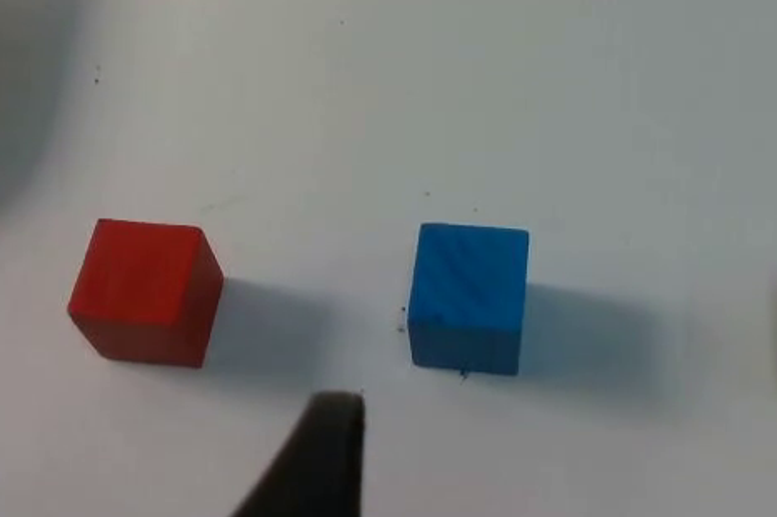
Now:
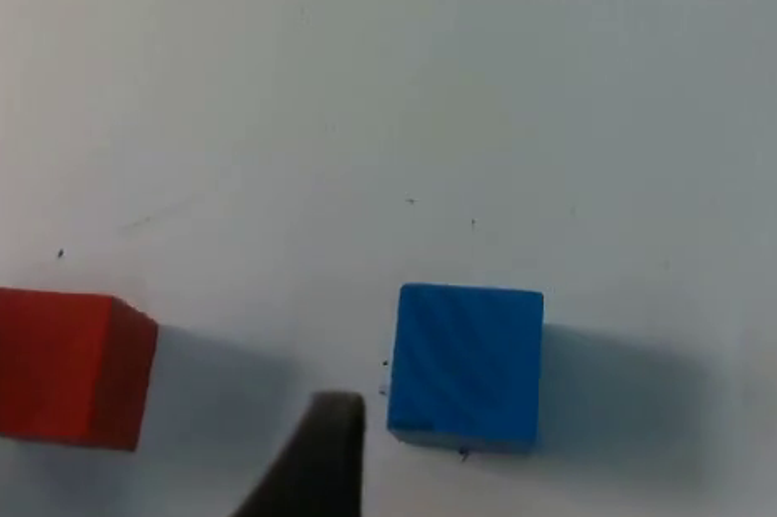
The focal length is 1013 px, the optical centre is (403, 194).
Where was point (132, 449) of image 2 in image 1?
[199, 367]
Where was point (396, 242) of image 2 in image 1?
[415, 223]
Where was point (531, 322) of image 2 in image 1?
[519, 252]
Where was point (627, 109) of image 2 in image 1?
[597, 135]
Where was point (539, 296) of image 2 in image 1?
[526, 233]
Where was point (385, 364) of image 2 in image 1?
[404, 309]
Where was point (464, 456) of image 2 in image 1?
[464, 376]
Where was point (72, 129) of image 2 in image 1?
[164, 139]
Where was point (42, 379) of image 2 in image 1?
[142, 282]
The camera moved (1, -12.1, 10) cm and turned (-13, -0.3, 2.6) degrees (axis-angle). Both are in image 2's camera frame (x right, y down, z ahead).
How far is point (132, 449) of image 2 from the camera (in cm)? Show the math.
Same point in image 1: (199, 367)
Lens distortion: small
Without the rotation = (199, 367) rotated by (13, 0.3, -2.6) degrees = (210, 144)
Parallax in y = 144 − 449 = -305 px
Pixels from centre = 144 − 194 = -50 px
Depth = (focal length × move down − pixels from centre × move ahead) ÷ parallax = (1013 × (-12.1) − (-50) × 10) ÷ (-305) = (-12257.3 − (-500)) ÷ (-305) = -11757.3 ÷ (-305) = 38.5 cm
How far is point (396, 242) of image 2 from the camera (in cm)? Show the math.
Same point in image 1: (415, 223)
Lens distortion: small
Without the rotation = (415, 223) rotated by (13, 0.3, -2.6) degrees = (417, -10)
Parallax in y = -10 − 242 = -252 px
Pixels from centre = -10 − 194 = -204 px
Depth = (focal length × move down − pixels from centre × move ahead) ÷ parallax = (1013 × (-12.1) − (-204) × 10) ÷ (-252) = (-12257.3 − (-2040)) ÷ (-252) = -10217.3 ÷ (-252) = 40.5 cm
